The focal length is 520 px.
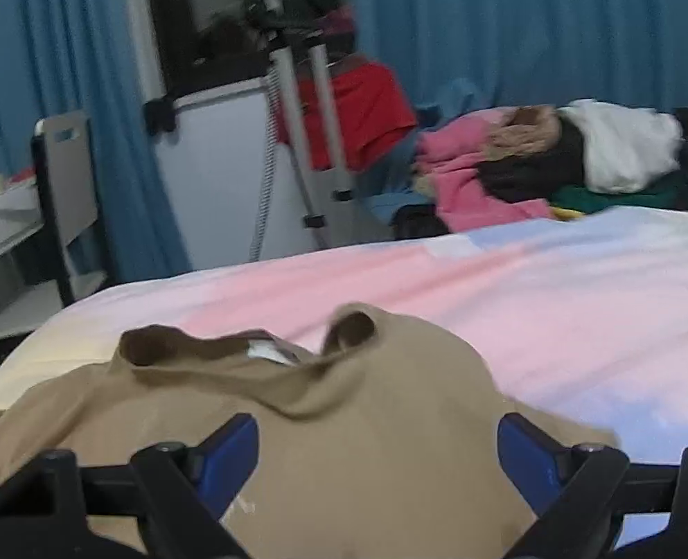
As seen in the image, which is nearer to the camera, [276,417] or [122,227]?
[276,417]

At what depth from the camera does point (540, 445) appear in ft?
0.331

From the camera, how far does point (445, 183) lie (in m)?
1.220

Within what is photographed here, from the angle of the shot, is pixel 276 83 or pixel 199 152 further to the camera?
pixel 199 152

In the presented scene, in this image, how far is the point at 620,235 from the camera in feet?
1.621

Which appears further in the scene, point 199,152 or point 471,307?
point 199,152

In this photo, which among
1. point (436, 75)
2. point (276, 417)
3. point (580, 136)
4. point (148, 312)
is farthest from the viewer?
point (436, 75)

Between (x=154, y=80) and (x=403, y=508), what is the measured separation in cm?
174.2

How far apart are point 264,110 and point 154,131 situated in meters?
0.400

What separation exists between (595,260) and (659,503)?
42.5 centimetres

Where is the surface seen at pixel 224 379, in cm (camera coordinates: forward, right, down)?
(37.6, -9.1, 7.5)

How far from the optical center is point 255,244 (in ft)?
5.525

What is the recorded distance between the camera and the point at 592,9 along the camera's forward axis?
4.095ft

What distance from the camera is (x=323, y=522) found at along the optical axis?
10.15 inches

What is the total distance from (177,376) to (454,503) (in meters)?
0.244

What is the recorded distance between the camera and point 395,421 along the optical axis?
29.9cm

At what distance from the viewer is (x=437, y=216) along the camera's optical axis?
1.208 m

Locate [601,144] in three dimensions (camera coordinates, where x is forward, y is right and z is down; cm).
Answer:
(98.9, 55.1, -29.9)

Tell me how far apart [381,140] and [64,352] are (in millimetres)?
911

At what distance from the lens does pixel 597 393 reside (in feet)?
1.058

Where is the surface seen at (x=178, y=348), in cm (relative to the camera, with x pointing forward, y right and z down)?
(41.1, -13.8, 5.6)

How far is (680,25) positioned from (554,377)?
1487 millimetres

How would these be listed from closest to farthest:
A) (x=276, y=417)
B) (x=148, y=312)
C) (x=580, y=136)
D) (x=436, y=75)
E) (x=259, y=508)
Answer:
(x=259, y=508), (x=276, y=417), (x=148, y=312), (x=580, y=136), (x=436, y=75)
